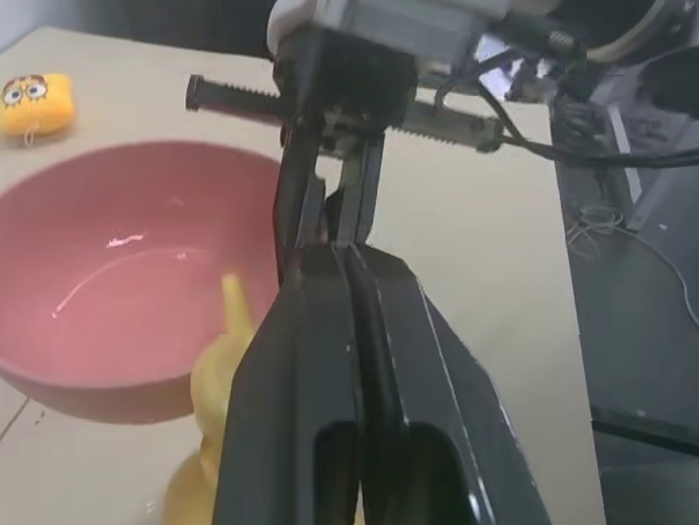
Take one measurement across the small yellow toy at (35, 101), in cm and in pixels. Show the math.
True span ≈ 6.9 cm
Edge pixels: (35, 75), (35, 138)
Span in the image = 138 − 75 = 63 px
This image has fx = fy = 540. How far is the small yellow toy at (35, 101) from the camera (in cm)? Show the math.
Depth = focal length × true span ÷ span in the image = 540 × 6.9 ÷ 63 = 59.1 cm
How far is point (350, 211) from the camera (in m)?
0.18
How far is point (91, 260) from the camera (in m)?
0.24
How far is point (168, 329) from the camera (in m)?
0.23
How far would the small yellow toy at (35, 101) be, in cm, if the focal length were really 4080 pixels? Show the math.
Depth = focal length × true span ÷ span in the image = 4080 × 6.9 ÷ 63 = 446.9 cm
